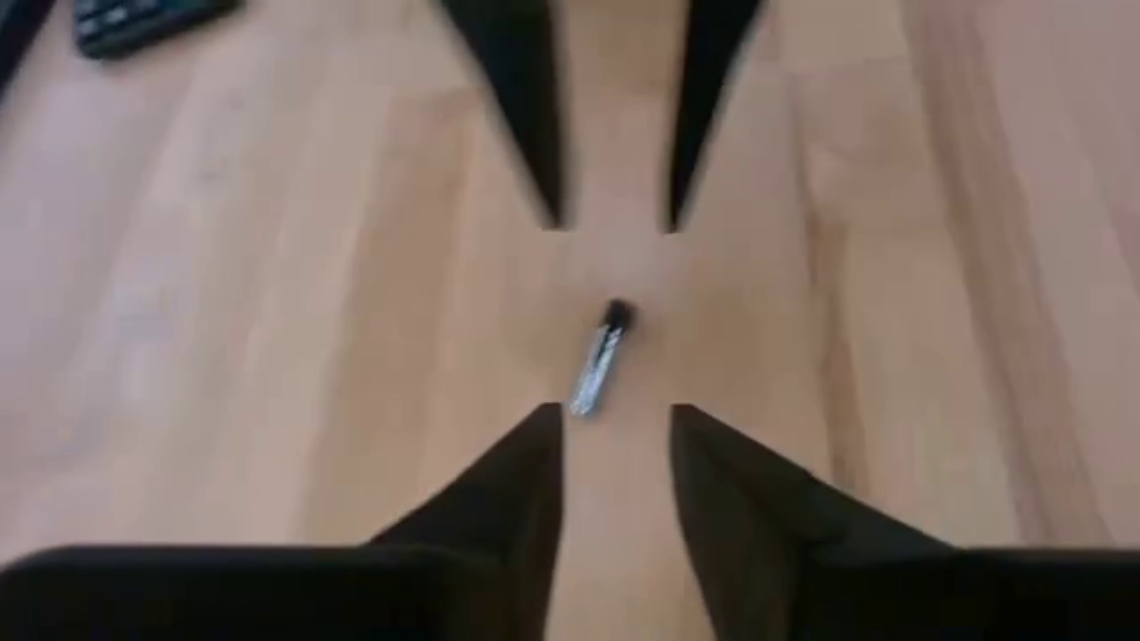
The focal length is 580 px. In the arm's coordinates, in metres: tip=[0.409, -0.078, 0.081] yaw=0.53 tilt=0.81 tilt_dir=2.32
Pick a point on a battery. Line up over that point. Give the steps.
Battery: pixel (597, 357)
Going straight down, the gripper lands at: (668, 498)
Gap right in the picture ≈ -0.022 m
Gap up in the picture ≈ 0.051 m
Picture right, in the arm's axes = (cos(yaw), sin(yaw)) = (cos(0.53), sin(0.53)) = (0.863, 0.506)
Picture up, in the arm's axes = (-sin(yaw), cos(yaw)) = (-0.506, 0.863)
Move = gap right × picture right + gap up × picture up = -0.022 × (0.863, 0.506) + 0.051 × (-0.506, 0.863) = (-0.045, 0.033) m
Goal = tip + move = (0.409, -0.078) + (-0.045, 0.033) = (0.364, -0.045) m
Length of the move = √((-0.045)² + 0.033²) = 0.056 m
Lined up to begin with (within 0.02 m)? 0.056 ≥ 0.02, so no
